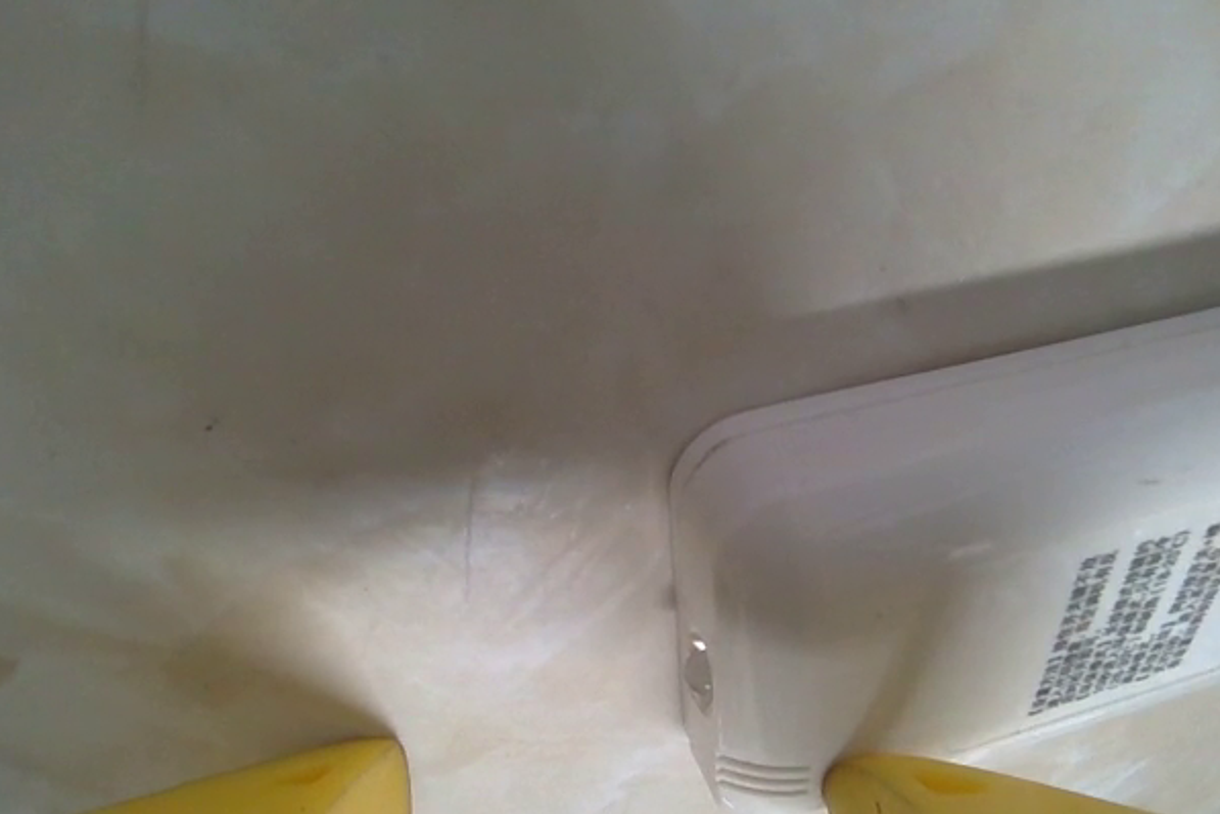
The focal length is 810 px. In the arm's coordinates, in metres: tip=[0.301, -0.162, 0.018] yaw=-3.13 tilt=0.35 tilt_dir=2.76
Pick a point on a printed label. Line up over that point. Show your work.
Printed label: at (1137, 614)
Spot straight below the gripper: (612, 729)
Error right in the image ≈ 0.051 m
Error up in the image ≈ 0.021 m
Image right, in the arm's axes = (cos(yaw), sin(yaw)) = (cos(-3.13), sin(-3.13)) = (-1.000, -0.012)
Image up, in the arm's axes = (-sin(yaw), cos(yaw)) = (0.012, -1.000)
Move = error right × image right + error up × image up = 0.051 × (-1.000, -0.012) + 0.021 × (0.012, -1.000) = (-0.051, -0.022) m
Target = tip + move = (0.301, -0.162) + (-0.051, -0.022) = (0.250, -0.184) m
Length of the move = √((-0.051)² + (-0.022)²) = 0.056 m
Already lined up (within 0.02 m)? 0.056 ≥ 0.02, so no
